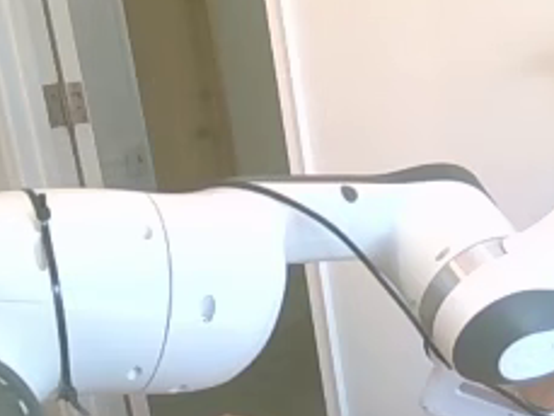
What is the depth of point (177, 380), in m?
0.491
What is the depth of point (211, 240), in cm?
48.3
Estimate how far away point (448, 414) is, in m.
0.803
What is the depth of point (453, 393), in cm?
78.7
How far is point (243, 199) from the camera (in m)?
0.544
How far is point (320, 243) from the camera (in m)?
0.644
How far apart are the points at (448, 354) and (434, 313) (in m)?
0.029
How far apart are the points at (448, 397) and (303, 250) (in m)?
0.221
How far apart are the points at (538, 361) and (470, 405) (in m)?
0.163
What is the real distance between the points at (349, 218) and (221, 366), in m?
0.186
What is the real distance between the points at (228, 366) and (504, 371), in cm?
20.7
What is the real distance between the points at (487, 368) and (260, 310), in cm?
18.8
